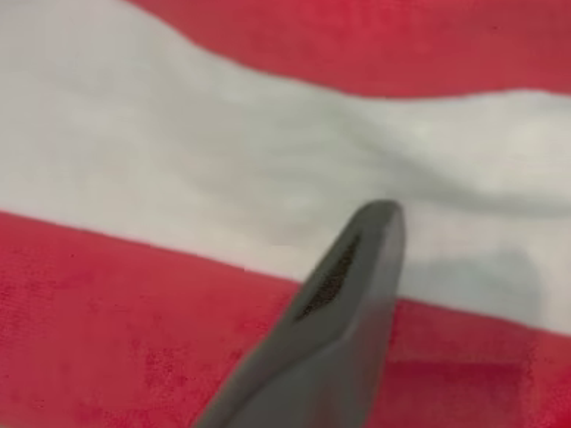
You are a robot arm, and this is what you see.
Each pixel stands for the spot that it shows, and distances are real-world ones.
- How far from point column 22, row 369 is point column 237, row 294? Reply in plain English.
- roughly 0.037 meters
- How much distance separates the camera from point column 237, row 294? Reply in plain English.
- 0.119 meters from the camera.
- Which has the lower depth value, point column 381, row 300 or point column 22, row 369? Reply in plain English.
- Point column 381, row 300 is closer to the camera.
